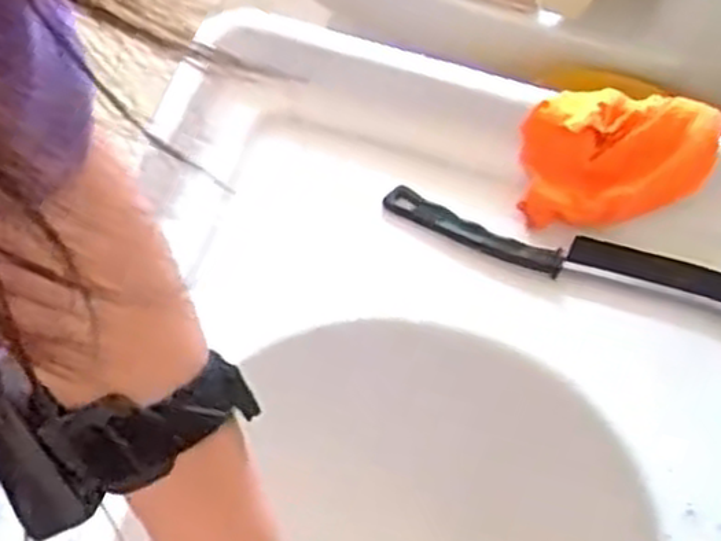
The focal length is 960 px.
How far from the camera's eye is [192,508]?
0.34 m

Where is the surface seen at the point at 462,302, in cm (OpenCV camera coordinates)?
(5.8, 1.8, 54.0)

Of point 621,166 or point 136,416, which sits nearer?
point 136,416

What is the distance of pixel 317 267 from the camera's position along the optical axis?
21.93 inches

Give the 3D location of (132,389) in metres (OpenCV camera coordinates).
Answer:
(-0.077, 0.040, 0.325)

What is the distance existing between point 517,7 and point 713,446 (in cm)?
62.4

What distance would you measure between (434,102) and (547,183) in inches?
3.16

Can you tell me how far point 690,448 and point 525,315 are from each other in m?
0.11

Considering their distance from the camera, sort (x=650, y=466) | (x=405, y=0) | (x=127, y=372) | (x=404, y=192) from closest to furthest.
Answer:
(x=127, y=372), (x=650, y=466), (x=404, y=192), (x=405, y=0)

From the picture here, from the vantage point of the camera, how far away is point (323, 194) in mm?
564

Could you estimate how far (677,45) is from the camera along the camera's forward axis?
1035 millimetres

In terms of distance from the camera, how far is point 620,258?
0.54 m

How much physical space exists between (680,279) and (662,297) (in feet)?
0.05

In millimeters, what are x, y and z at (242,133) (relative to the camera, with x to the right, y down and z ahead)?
(-70, -82, 571)

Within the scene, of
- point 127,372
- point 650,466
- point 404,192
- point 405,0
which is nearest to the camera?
point 127,372

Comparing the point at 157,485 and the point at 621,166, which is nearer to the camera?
the point at 157,485

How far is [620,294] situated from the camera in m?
0.53

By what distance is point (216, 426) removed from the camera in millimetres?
341

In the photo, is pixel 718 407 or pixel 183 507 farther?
pixel 718 407

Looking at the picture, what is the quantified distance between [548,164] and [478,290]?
3.23 inches

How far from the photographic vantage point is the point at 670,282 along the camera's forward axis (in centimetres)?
53.0

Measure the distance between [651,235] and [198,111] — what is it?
0.27m

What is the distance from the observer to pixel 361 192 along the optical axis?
0.56m
